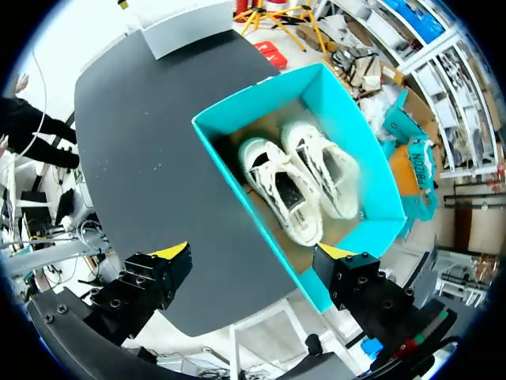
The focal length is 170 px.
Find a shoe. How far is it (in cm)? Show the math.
Pixel: (290, 194)
Edges: (267, 202), (304, 174)
Span in the image = √((304 - 267)² + (202 - 174)²) = 46 px
Physical span ≈ 8.7 cm
Depth = focal length × physical span / span in the image = 170 × 8.7 / 46 = 32.2 cm
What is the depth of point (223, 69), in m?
0.386
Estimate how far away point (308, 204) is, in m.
0.341
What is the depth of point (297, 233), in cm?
34.5
